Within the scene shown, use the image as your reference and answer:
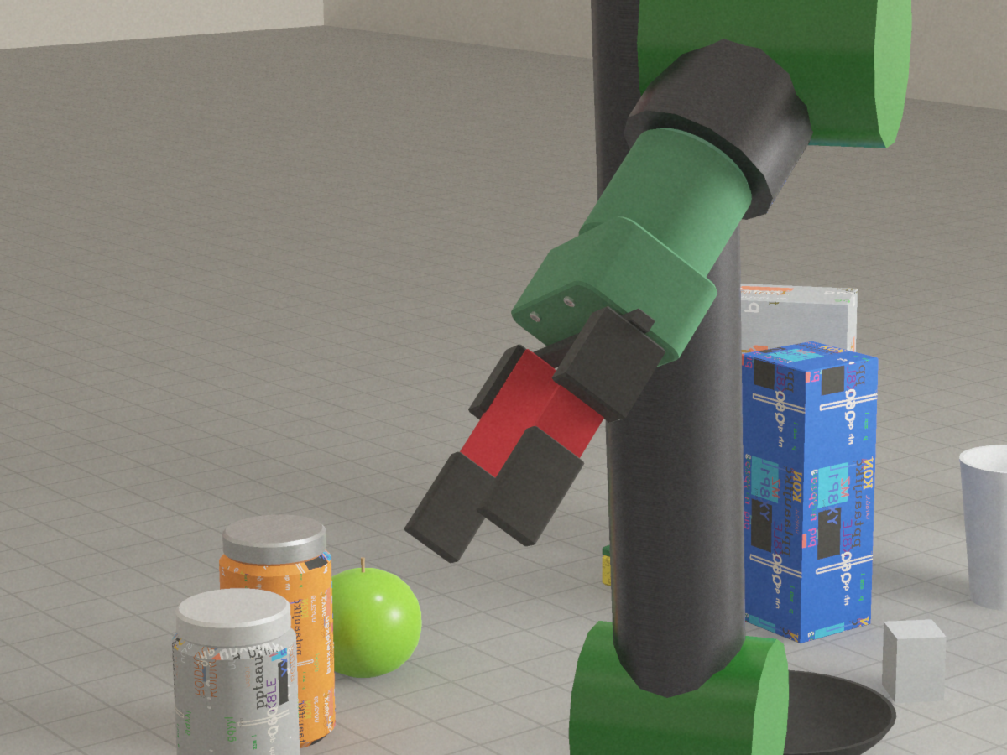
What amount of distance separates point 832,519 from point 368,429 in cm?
69.8

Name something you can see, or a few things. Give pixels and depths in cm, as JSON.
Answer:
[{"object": "block", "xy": [914, 661], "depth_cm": 157.6}, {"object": "box", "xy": [808, 488], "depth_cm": 166.9}]

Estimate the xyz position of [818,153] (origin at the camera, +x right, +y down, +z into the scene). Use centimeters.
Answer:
(52.9, -37.5, 401.6)

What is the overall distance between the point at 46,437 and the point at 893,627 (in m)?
0.97

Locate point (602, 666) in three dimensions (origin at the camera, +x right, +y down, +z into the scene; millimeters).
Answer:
(51, 149, 1233)

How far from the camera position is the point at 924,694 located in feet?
5.19

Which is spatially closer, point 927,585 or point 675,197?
point 675,197

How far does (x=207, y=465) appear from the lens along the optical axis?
7.102 ft

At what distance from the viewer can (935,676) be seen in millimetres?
1580

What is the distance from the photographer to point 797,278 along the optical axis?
2.98m

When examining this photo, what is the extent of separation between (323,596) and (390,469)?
64.7 centimetres

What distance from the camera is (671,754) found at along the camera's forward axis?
3.988 feet

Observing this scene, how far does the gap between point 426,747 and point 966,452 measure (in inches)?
19.84

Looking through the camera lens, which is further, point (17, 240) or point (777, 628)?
point (17, 240)

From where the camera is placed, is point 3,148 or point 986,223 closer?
point 986,223

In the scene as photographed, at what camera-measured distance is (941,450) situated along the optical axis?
218.9cm

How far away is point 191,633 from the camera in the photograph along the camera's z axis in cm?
136.0

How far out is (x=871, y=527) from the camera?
5.622 feet
